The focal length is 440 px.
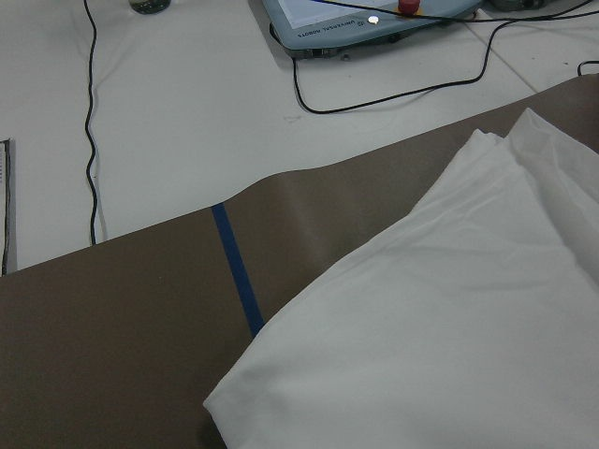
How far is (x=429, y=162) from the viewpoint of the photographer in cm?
35.6

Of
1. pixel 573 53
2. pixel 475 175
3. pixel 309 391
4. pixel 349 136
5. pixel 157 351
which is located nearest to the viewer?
pixel 309 391

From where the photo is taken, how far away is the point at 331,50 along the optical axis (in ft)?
1.96

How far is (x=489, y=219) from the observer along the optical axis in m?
0.32

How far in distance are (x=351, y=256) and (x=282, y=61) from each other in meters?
0.40

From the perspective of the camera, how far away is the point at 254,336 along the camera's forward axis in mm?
287

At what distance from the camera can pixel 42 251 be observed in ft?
1.52

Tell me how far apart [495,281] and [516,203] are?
0.232 feet

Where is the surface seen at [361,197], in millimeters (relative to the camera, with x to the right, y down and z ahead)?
(48, -23, 341)

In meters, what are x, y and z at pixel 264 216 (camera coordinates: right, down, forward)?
(-0.027, -0.008, 0.336)

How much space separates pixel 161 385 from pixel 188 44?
20.98 inches

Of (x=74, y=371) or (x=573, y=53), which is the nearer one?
(x=74, y=371)

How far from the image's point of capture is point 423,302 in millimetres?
289

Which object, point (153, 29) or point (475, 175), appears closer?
point (475, 175)

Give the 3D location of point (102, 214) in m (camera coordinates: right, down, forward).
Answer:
(-0.220, -0.014, 0.485)

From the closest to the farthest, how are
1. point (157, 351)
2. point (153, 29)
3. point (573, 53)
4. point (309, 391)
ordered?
point (309, 391), point (157, 351), point (573, 53), point (153, 29)

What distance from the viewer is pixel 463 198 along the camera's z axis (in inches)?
13.01

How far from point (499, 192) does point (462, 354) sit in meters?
0.13

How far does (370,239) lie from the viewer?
11.97 inches

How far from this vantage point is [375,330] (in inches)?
11.09

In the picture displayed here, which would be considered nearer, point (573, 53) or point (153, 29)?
point (573, 53)

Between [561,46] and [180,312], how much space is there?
0.60 metres

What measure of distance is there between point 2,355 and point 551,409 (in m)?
0.35
